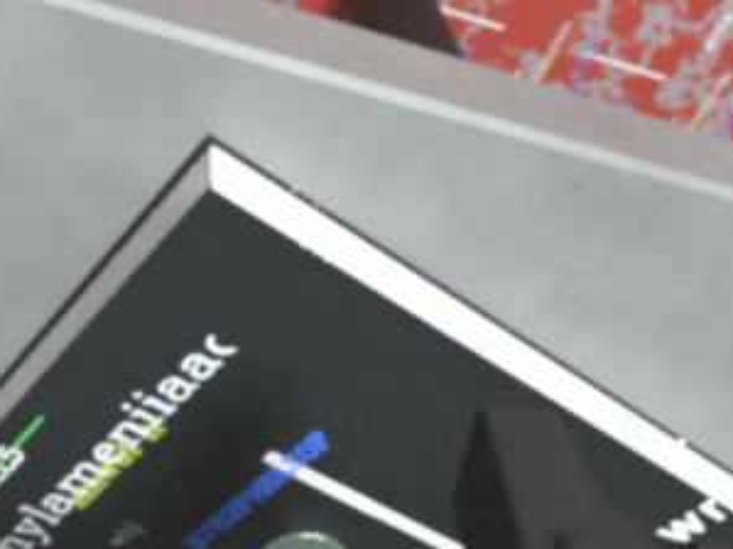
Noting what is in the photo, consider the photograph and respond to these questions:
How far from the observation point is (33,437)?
8.58 inches

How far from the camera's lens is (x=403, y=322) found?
21.0cm

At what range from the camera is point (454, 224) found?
0.222 m

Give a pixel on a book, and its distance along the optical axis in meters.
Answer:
(278,432), 0.227 meters

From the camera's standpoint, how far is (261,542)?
0.254 meters

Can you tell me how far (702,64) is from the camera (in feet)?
4.028

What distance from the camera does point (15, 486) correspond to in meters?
0.228

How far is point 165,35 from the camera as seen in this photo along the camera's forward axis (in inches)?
7.20
